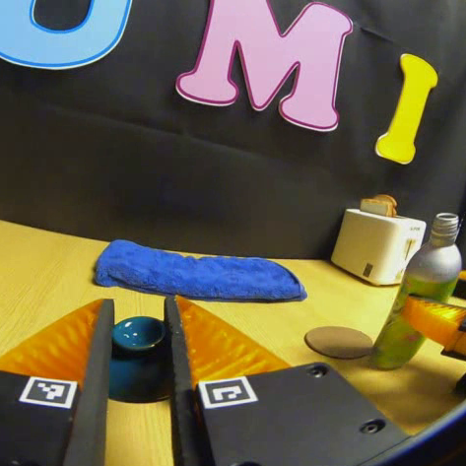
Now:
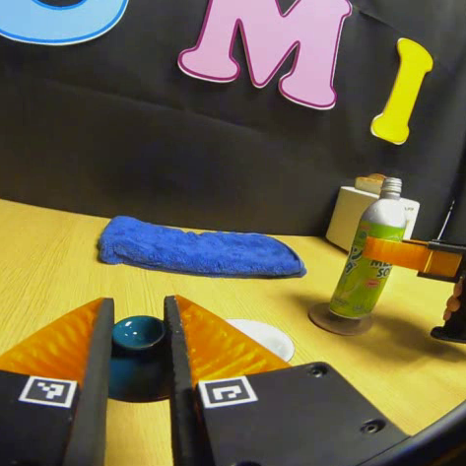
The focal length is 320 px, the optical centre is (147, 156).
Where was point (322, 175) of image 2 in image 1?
[326, 198]
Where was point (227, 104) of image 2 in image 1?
[226, 128]
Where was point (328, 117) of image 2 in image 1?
[330, 139]
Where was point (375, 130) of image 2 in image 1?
[380, 150]
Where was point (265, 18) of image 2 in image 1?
[264, 38]
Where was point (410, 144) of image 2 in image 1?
[416, 163]
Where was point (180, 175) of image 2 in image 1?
[180, 199]
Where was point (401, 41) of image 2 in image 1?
[404, 57]
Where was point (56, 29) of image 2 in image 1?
[56, 53]
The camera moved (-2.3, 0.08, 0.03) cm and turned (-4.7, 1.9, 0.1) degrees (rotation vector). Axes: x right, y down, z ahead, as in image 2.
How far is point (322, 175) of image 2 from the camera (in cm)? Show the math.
Match in image 1: (326, 198)
Lens distortion: too large to triangulate
Depth by eye ≈ 69.0 cm
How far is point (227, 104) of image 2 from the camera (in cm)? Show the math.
Match in image 1: (226, 128)
Lens distortion: too large to triangulate
Depth by eye ≈ 61.7 cm
